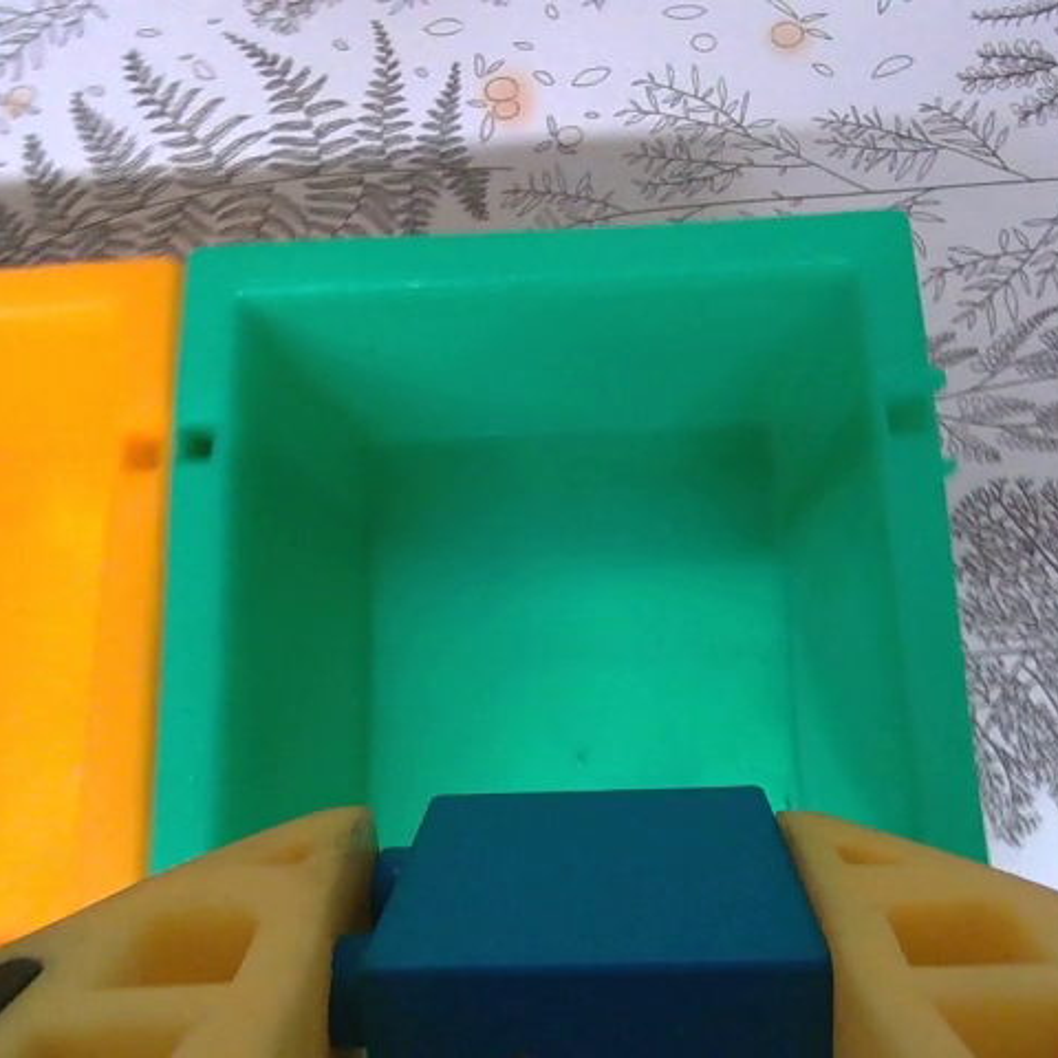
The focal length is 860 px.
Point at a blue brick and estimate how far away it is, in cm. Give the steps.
Pixel: (627, 924)
Endpoints: (380, 922), (816, 922)
Apparent size = 816 − 380 = 436 px
Real size ≈ 3.4 cm
Distance = focal length × real size ÷ apparent size = 860 × 3.4 ÷ 436 = 6.7 cm
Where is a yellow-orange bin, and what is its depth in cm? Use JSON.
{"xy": [14, 391], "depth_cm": 17.1}
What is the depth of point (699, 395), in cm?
18.3
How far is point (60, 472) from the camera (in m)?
0.216
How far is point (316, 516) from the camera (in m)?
0.170
